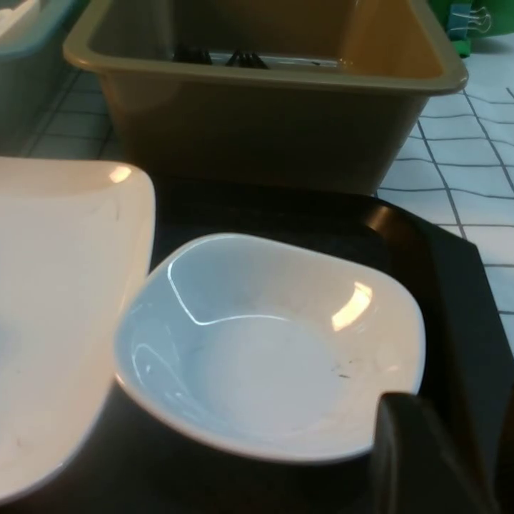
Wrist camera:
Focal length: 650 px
Hey, how wide's the dish? (in centimeters) Roughly is fine. Spell it out.
thirteen centimetres

